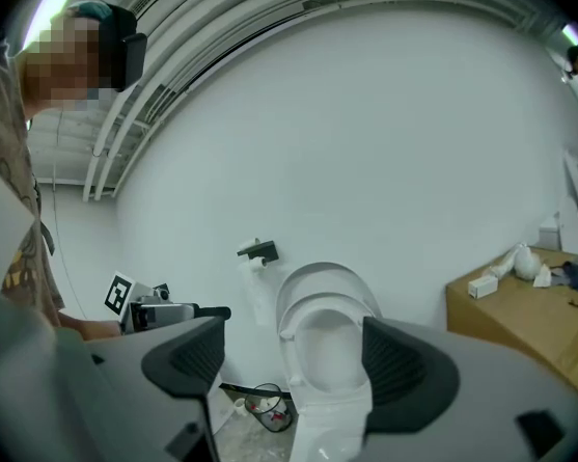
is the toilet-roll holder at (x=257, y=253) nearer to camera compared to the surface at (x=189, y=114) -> yes
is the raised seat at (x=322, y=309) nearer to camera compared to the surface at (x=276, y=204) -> yes
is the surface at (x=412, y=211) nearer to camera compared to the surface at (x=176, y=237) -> yes
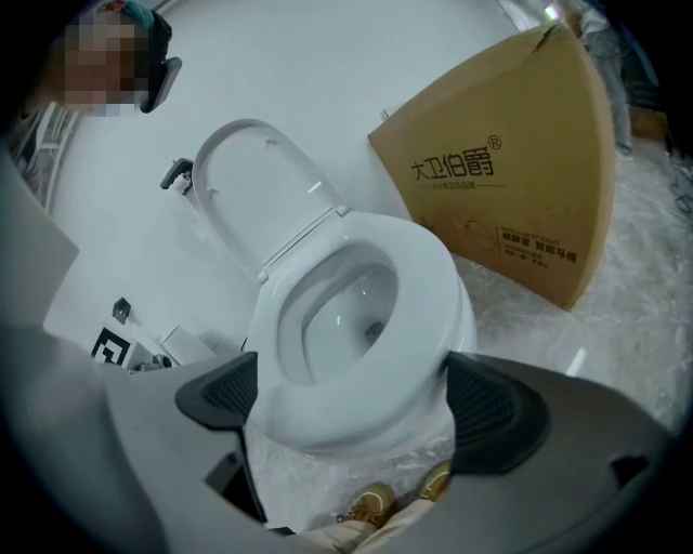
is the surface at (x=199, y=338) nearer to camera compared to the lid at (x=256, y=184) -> no
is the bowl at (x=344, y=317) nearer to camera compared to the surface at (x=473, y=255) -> yes
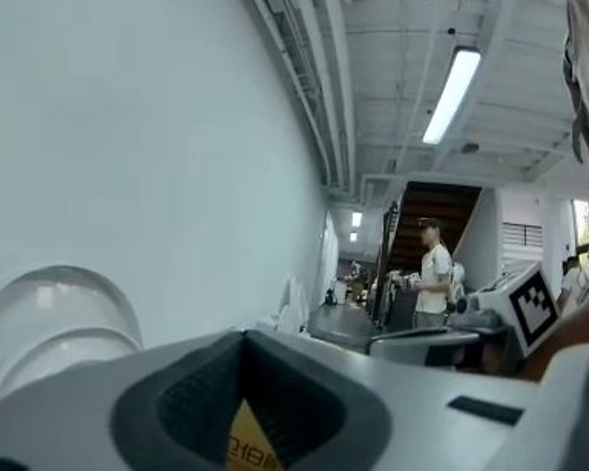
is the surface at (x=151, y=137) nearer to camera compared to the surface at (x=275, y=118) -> yes
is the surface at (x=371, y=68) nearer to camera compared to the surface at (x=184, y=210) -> no
